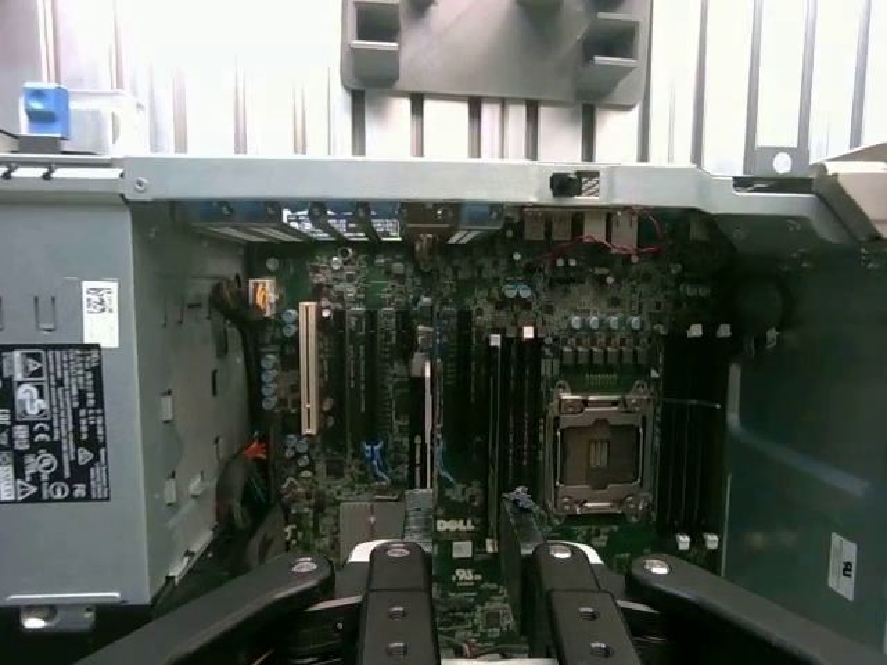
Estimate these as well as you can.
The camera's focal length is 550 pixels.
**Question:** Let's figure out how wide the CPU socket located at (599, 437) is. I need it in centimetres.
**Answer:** Looks like 7.5 cm.

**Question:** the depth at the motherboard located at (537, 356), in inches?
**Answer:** That's 14.5 in.

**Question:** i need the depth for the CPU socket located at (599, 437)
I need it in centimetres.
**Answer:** 37.7 cm, roughly.

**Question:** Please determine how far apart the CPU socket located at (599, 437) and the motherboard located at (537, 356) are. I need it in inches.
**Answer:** The distance is about 2.9 in.

